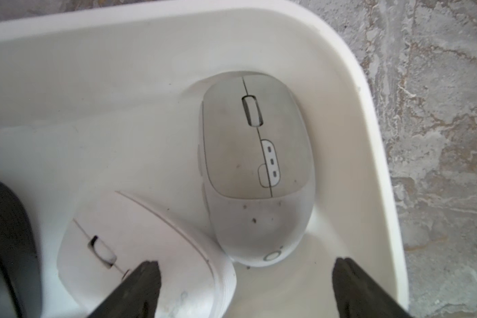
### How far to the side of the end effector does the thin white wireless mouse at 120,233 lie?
6.6 centimetres to the left

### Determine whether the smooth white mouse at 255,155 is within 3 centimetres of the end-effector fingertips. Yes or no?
No

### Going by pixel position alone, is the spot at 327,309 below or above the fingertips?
Below

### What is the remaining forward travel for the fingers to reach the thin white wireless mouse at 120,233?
2.3 centimetres

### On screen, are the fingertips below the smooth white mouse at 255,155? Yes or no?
Yes

